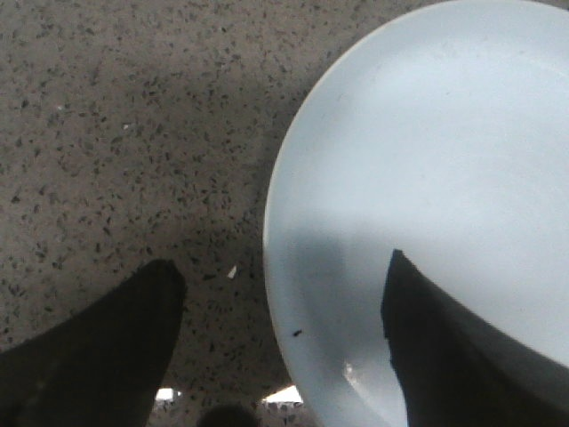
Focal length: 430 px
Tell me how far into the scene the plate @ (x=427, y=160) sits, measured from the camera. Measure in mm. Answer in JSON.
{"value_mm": 180}
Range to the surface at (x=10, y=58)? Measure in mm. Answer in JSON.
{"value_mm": 166}
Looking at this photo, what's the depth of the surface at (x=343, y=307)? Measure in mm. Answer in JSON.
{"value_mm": 166}
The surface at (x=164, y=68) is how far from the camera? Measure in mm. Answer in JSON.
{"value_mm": 173}
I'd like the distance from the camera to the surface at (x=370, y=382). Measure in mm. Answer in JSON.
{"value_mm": 162}
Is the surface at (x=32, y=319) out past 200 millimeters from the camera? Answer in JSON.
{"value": false}
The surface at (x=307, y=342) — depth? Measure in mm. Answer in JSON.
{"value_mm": 152}
